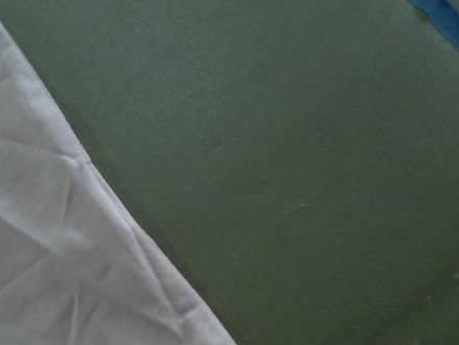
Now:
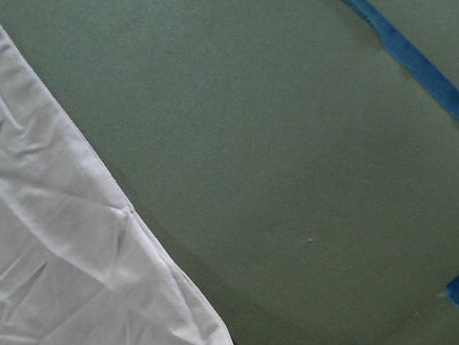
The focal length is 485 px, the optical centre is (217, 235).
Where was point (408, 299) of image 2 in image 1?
[419, 279]
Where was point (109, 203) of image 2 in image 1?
[60, 150]
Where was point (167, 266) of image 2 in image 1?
[130, 229]
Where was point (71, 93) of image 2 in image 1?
[27, 25]
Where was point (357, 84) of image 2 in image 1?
[364, 27]
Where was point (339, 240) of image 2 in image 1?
[338, 206]
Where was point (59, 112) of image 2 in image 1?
[10, 45]
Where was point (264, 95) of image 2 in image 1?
[254, 35]
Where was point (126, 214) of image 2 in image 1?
[80, 164]
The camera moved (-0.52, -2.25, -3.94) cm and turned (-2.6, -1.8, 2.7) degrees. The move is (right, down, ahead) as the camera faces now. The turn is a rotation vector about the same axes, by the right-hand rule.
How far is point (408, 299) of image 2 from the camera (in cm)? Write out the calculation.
Match in image 1: (419, 279)
Lens distortion: small
Corrected for the turn = (419, 279) rotated by (2.6, 1.8, -2.7) degrees = (438, 247)
Shift in y = 247 - 299 = -52 px
Pixels from centre = 247 - 235 = 12 px
Depth = (focal length · move down - pixels from centre · move ahead) / shift = (485 · (-2.25) - 12 · (-3.94)) / (-52) = (-1091.25 - (-47.28)) / (-52) = -1043.97 / (-52) = 20.1 cm
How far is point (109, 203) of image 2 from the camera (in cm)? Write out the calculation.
Match in image 1: (60, 150)
Lens distortion: small
Corrected for the turn = (60, 150) rotated by (2.6, 1.8, -2.7) degrees = (71, 135)
Shift in y = 135 - 203 = -68 px
Pixels from centre = 135 - 235 = -100 px
Depth = (focal length · move down - pixels from centre · move ahead) / shift = (485 · (-2.25) - (-100) · (-3.94)) / (-68) = (-1091.25 - 394) / (-68) = -1485.25 / (-68) = 21.8 cm
